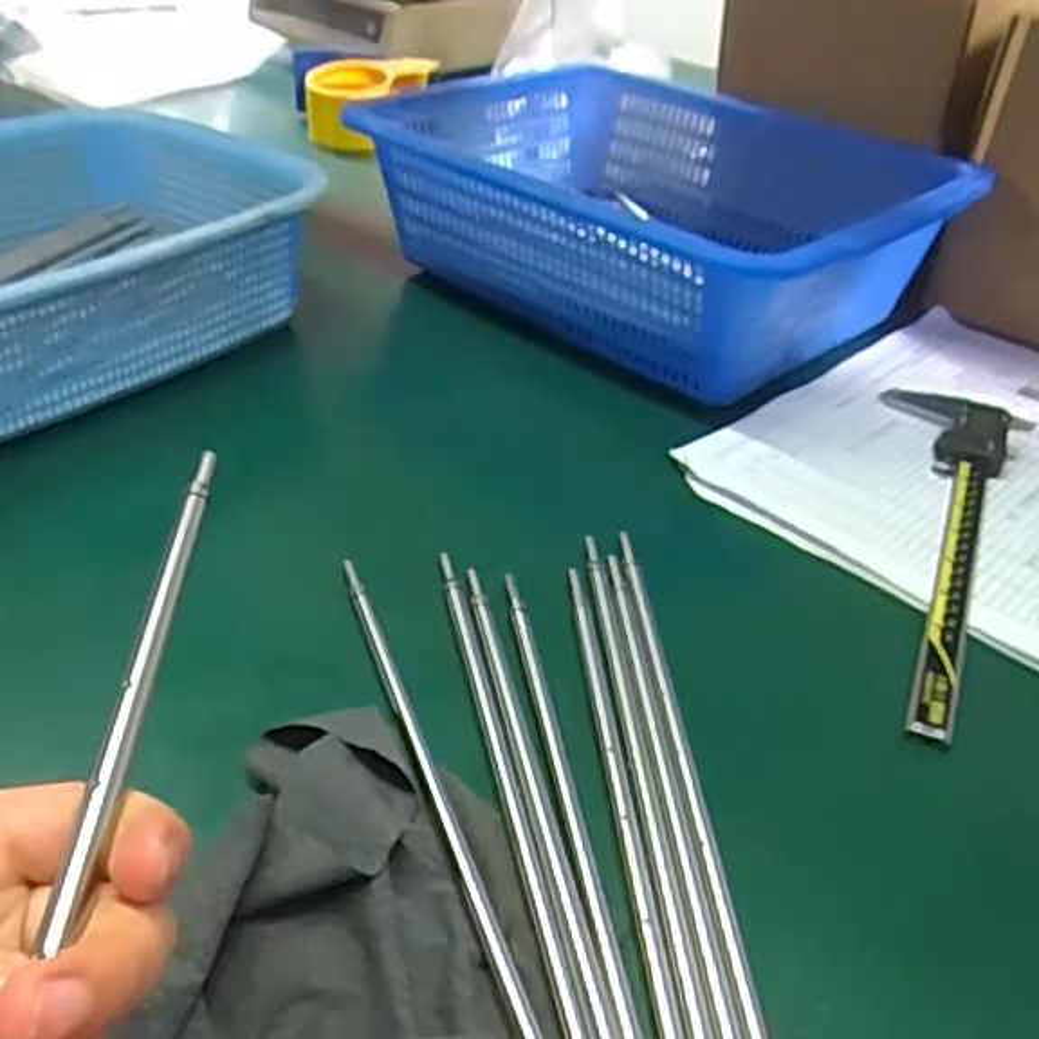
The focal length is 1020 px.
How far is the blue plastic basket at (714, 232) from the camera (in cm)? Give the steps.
Edges: (343, 114), (918, 269)
Physical size ≈ 40.0 cm
Apparent size = √((918 − 343)² + (269 − 114)²) = 596 px
Depth = focal length × physical size / apparent size = 1020 × 40.0 / 596 = 68.5 cm
